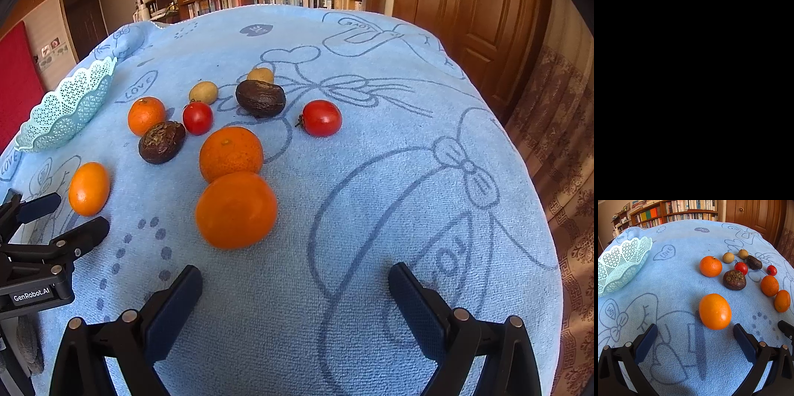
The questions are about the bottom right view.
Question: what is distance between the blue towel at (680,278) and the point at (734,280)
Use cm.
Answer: 9.1 centimetres

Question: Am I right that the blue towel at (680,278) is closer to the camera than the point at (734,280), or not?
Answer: no

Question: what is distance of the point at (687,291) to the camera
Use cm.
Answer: 14.2 centimetres

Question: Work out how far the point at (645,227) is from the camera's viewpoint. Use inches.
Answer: 45.6 inches

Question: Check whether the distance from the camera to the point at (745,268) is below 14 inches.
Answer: yes

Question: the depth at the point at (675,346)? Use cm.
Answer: 9.4 centimetres

